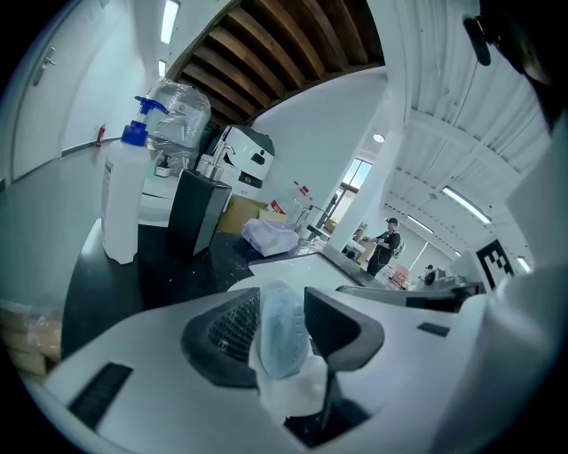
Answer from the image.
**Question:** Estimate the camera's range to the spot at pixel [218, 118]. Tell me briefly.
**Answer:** 1.54 m from the camera.

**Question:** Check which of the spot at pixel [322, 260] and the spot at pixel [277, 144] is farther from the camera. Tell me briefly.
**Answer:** Looks like the spot at pixel [277, 144].

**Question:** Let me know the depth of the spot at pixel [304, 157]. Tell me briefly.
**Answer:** About 1.22 m.

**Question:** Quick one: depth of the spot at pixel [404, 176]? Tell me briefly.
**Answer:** Around 2.51 m.

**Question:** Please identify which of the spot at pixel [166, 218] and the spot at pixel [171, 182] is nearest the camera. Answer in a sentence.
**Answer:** That would be the spot at pixel [166, 218].

